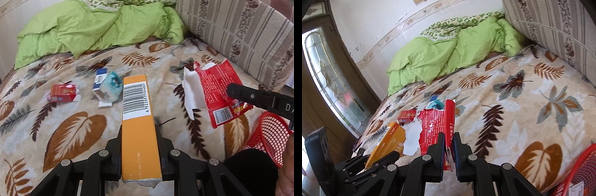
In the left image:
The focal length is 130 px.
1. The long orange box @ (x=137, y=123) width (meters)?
It measures about 0.024 meters.
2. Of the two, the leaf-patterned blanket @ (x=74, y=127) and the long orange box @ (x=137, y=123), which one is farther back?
Looks like the leaf-patterned blanket.
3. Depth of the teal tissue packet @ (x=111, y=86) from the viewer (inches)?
Depth: 11.9 inches.
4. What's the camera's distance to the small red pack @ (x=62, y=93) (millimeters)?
The small red pack @ (x=62, y=93) sits about 295 millimeters away.
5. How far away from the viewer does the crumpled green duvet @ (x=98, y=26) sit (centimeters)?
Close to 55.3 centimeters.
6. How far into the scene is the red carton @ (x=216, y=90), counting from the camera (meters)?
About 0.144 meters.
